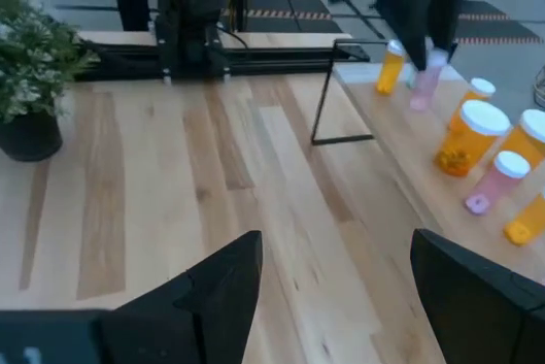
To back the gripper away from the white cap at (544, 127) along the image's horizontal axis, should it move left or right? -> Left
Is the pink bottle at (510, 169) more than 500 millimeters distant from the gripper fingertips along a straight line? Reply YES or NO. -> NO
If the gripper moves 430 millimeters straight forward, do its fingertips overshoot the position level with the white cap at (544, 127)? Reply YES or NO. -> YES
